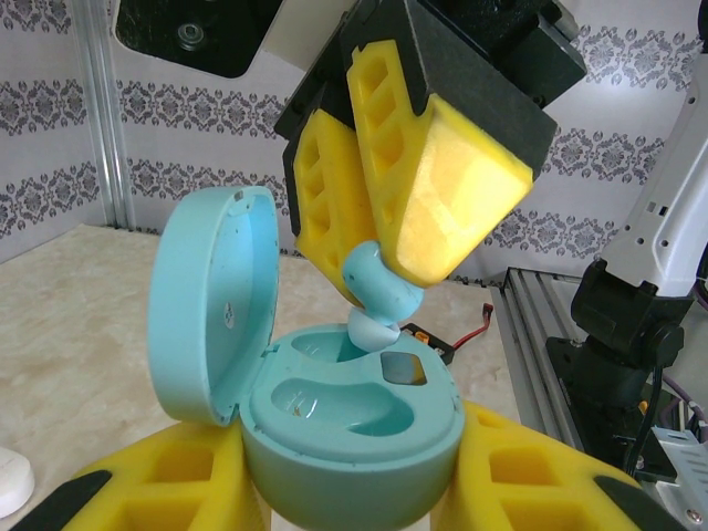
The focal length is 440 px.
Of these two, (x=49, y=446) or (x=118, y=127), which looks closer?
(x=49, y=446)

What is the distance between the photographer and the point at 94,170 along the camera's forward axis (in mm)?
770

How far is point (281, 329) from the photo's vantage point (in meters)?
0.54

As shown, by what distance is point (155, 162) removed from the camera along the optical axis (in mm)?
786

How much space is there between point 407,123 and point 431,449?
0.07 metres

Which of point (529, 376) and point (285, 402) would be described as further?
point (529, 376)

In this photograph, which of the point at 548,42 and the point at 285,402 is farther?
the point at 548,42

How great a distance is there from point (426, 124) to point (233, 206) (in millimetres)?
45

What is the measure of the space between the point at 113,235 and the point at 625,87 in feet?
2.71

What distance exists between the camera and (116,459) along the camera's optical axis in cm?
6.5

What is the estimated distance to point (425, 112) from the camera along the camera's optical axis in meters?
0.09

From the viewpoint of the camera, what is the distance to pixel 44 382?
0.42m

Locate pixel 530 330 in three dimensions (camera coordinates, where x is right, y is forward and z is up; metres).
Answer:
(0.246, 0.580, -0.082)

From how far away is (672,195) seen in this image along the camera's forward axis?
1.144 ft

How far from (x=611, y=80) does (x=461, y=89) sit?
65.4 cm

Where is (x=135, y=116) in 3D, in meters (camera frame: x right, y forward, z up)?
(-0.369, 0.755, 0.267)

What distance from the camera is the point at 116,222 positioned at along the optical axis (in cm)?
83.0
